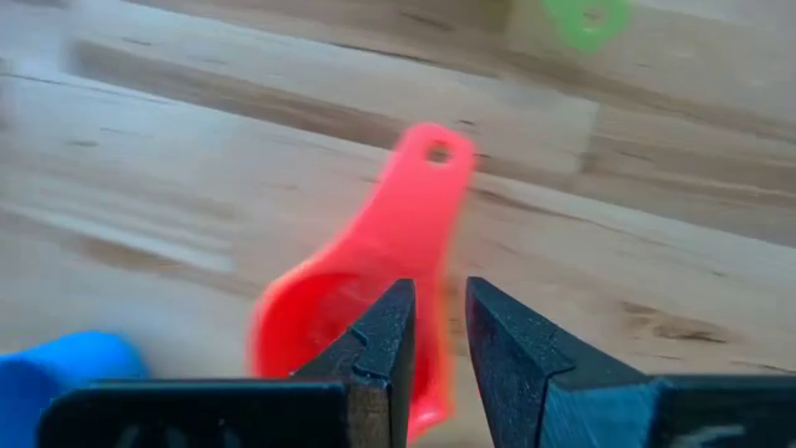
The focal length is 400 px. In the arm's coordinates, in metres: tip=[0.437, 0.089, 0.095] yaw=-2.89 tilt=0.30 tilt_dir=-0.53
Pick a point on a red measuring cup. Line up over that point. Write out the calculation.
Red measuring cup: pixel (391, 247)
Spot straight below the gripper: (469, 233)
Error right in the image ≈ -0.026 m
Error up in the image ≈ 0.004 m
Image right, in the arm's axes = (cos(yaw), sin(yaw)) = (cos(-2.89), sin(-2.89)) = (-0.969, -0.249)
Image up, in the arm's axes = (-sin(yaw), cos(yaw)) = (0.249, -0.969)
Move = error right * image right + error up * image up = -0.026 * (-0.969, -0.249) + 0.004 * (0.249, -0.969) = (0.026, 0.003) m
Goal = tip + move = (0.437, 0.089) + (0.026, 0.003) = (0.463, 0.092) m
Length of the move = sqrt(0.026^2 + 0.003^2) = 0.026 m
Already lined up (within 0.02 m)? 0.026 >= 0.02, so no
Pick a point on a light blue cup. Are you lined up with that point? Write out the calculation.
Light blue cup: pixel (90, 355)
Spot straight below the gripper: (469, 233)
Error right in the image ≈ -0.198 m
Error up in the image ≈ -0.067 m
Image right, in the arm's axes = (cos(yaw), sin(yaw)) = (cos(-2.89), sin(-2.89)) = (-0.969, -0.249)
Image up, in the arm's axes = (-sin(yaw), cos(yaw)) = (0.249, -0.969)
Move = error right * image right + error up * image up = -0.198 * (-0.969, -0.249) + (-0.067) * (0.249, -0.969) = (0.175, 0.114) m
Goal = tip + move = (0.437, 0.089) + (0.175, 0.114) = (0.612, 0.203) m
Length of the move = sqrt(0.175^2 + 0.114^2) = 0.209 m
Lined up (within 0.02 m)? 0.209 >= 0.02, so no
